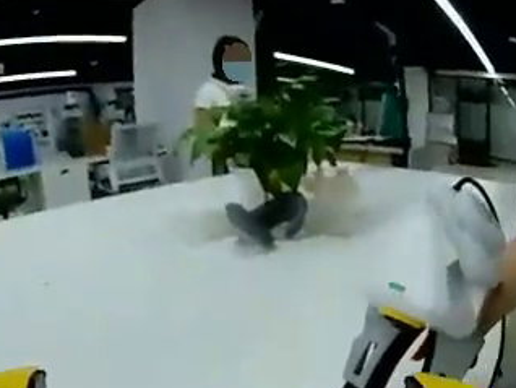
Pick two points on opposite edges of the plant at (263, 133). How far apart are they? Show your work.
Actual size ≈ 23.4 cm
Opposite edges: (243, 100), (298, 189)
Apparent size = √((298 - 243)² + (189 - 100)²) = 105 px
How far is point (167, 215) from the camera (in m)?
0.899
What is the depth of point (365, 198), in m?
0.954
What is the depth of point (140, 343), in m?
0.372
